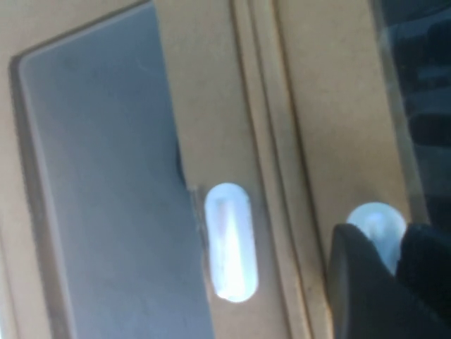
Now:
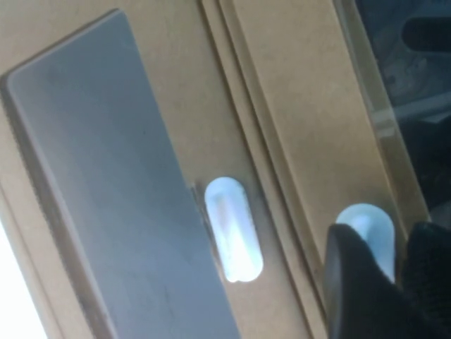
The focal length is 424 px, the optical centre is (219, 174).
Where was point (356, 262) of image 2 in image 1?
on the gripper
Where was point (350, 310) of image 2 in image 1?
on the gripper
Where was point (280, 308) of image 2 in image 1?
out of view
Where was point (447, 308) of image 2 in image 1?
on the gripper
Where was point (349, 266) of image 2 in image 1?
on the gripper
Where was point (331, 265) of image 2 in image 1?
on the gripper
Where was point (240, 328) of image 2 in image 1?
out of view
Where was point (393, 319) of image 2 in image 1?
on the gripper
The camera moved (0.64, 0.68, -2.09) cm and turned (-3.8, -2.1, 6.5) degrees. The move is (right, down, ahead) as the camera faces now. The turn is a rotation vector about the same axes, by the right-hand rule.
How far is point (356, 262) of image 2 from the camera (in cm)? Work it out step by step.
Same point in image 1: it moves with the camera, so can't triangulate
Estimated depth ≈ 9.1 cm
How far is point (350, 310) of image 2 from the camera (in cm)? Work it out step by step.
Same point in image 1: it moves with the camera, so can't triangulate
Estimated depth ≈ 7.3 cm
